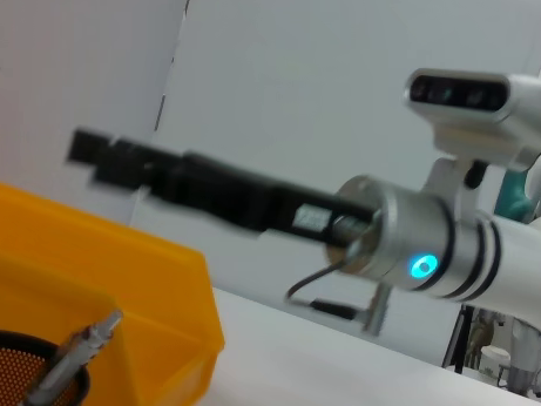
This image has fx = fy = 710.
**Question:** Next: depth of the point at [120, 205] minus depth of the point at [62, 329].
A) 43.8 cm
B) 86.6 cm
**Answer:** A

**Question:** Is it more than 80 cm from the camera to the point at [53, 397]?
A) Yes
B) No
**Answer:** B

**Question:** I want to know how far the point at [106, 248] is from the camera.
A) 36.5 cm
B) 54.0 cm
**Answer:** B

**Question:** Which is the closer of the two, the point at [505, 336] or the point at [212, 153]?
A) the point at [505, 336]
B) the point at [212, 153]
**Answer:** B

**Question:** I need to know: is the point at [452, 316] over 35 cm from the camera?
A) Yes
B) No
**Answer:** A

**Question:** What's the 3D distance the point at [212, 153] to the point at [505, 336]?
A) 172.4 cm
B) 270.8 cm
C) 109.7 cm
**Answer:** A

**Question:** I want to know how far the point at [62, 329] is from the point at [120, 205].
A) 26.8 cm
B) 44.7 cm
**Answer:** B

